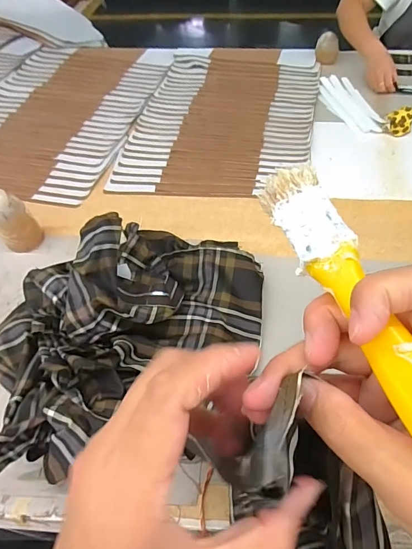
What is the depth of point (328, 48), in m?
1.078
